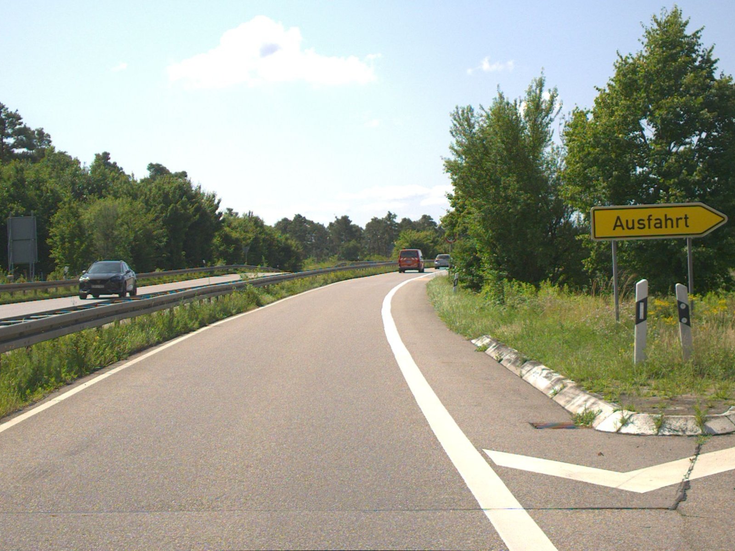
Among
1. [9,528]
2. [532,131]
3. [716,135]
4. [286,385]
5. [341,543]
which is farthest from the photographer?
[532,131]

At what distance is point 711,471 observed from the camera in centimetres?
1137

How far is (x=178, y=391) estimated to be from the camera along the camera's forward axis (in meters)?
18.5

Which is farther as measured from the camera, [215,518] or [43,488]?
[43,488]

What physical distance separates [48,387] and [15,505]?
8.12m

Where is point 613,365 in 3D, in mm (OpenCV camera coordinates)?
(2747, 998, 17647)

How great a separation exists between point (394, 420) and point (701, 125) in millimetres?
20160

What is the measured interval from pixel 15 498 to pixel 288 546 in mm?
2554

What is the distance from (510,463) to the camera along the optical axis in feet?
38.9

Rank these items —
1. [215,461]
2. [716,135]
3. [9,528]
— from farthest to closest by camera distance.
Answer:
[716,135], [215,461], [9,528]

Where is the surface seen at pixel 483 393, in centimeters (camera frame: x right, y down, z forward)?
(130, 132, 1776)

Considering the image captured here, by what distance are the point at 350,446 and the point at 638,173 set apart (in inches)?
866

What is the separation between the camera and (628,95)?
3454 cm

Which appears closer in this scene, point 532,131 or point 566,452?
point 566,452

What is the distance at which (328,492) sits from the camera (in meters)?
10.6

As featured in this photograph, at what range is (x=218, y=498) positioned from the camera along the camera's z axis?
10.3m

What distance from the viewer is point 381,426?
48.1ft

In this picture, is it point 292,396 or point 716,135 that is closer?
point 292,396

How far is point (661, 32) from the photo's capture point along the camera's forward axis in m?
35.1

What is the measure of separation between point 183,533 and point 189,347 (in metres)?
18.3

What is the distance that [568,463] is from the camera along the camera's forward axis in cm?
1185

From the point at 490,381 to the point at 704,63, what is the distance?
17.8m

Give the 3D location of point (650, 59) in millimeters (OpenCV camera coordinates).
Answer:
(6159, -4684, 34400)
